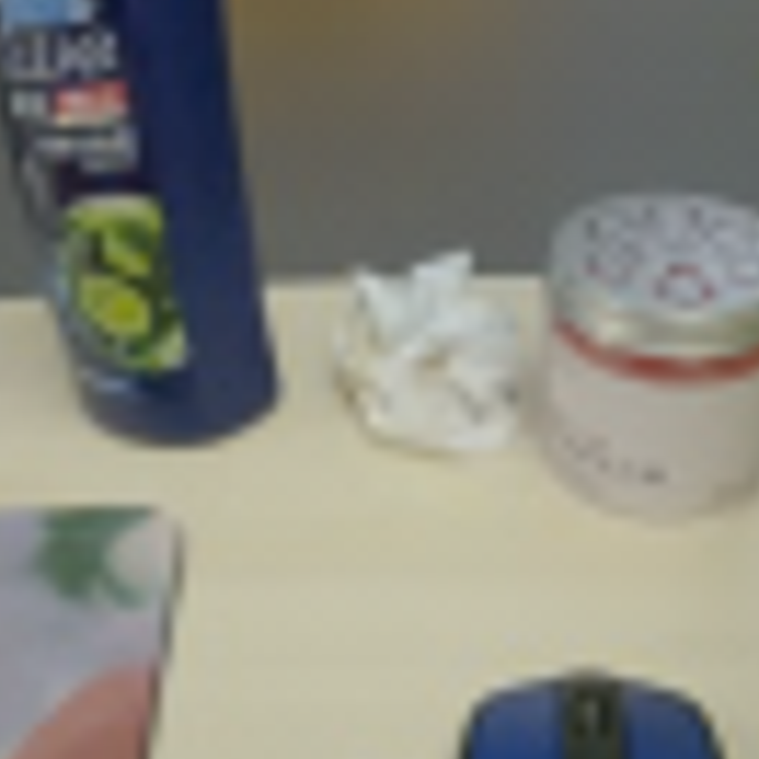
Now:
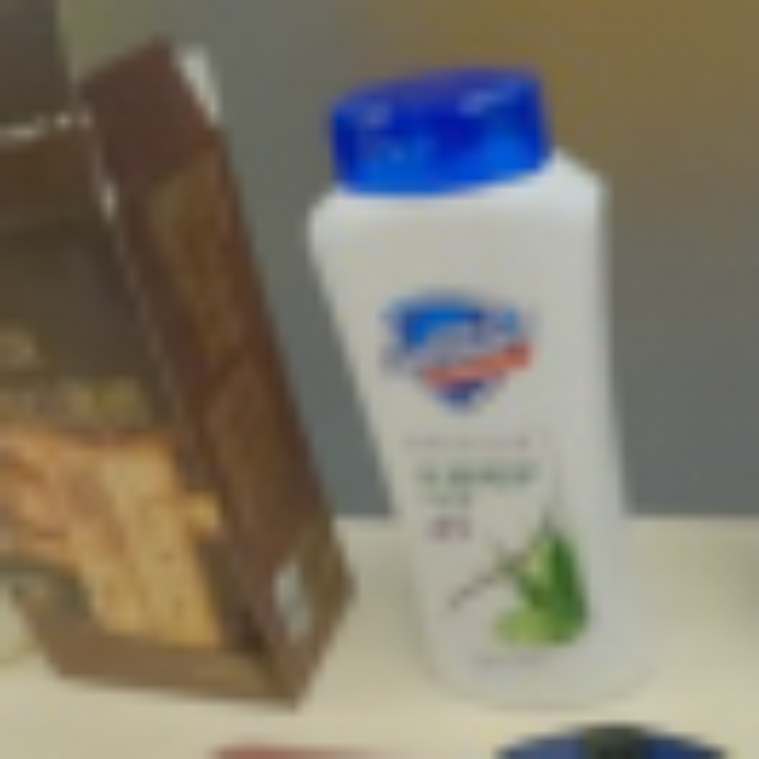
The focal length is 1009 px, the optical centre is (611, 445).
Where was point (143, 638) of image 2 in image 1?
out of view
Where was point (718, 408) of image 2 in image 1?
hidden
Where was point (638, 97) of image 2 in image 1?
out of view
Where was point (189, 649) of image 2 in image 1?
out of view
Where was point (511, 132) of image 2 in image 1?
out of view
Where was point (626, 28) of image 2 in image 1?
out of view
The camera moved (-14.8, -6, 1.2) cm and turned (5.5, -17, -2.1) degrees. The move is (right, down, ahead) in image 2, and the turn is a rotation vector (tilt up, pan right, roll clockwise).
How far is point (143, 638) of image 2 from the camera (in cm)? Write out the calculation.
Same point in image 1: out of view, so can't triangulate
Estimated depth ≈ 33.6 cm
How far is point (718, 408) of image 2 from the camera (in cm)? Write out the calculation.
Same point in image 1: hidden, so can't triangulate
Estimated depth ≈ 49.6 cm
